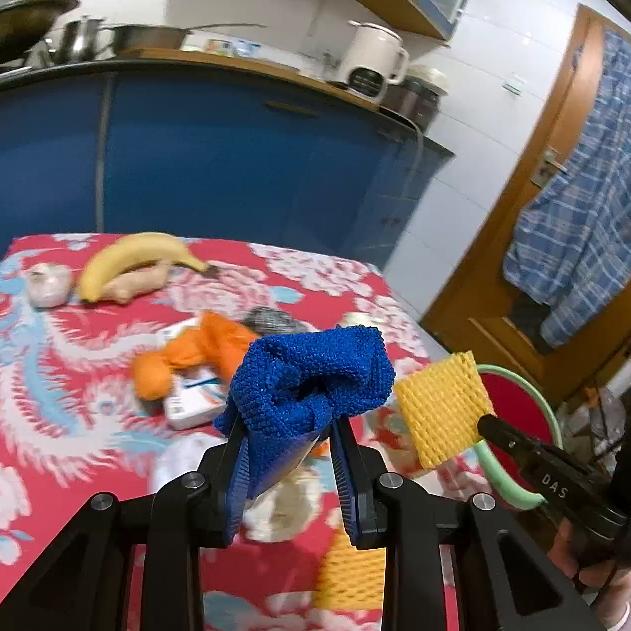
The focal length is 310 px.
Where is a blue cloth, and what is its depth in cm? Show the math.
Location: (292, 384)
Opposite edges: (259, 339), (323, 427)
Size in pixels = sqrt((323 - 259)**2 + (427 - 339)**2) = 109 px
Actual size ~ 3.8 cm
Depth = focal length * actual size / size in pixels = 310 * 3.8 / 109 = 10.8 cm
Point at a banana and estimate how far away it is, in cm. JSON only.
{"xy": [131, 251], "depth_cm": 29.8}
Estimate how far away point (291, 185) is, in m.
0.68
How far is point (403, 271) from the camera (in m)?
1.40
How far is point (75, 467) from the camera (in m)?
0.16
